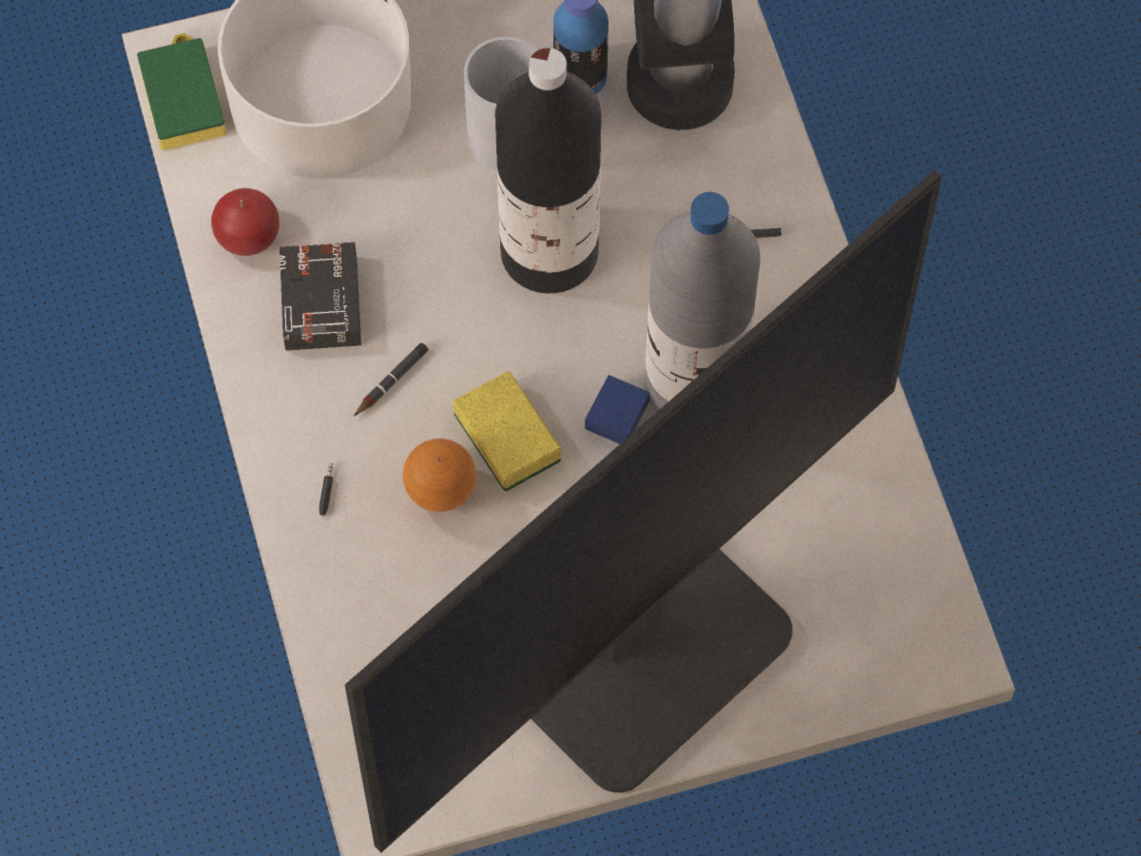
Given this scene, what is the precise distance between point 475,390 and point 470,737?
393 millimetres

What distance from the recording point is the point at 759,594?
258.4 cm

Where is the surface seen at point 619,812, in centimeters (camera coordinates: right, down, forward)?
(5.2, 40.8, 324.5)

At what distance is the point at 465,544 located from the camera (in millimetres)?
2614

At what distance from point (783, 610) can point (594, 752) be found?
0.204 m

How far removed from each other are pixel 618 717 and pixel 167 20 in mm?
1444

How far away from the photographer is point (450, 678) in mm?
2221

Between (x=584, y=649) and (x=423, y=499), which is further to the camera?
(x=423, y=499)

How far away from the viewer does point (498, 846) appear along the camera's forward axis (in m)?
3.229

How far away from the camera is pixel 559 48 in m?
2.745

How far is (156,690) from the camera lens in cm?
330.3

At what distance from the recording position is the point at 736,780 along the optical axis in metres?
3.261

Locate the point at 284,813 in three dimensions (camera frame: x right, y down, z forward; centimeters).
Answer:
(-30.3, 40.9, 324.4)

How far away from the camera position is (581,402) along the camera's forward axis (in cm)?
267.2

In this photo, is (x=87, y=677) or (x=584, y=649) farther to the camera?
(x=87, y=677)

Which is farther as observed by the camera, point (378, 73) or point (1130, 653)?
point (1130, 653)

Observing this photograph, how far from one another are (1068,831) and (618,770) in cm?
88.1
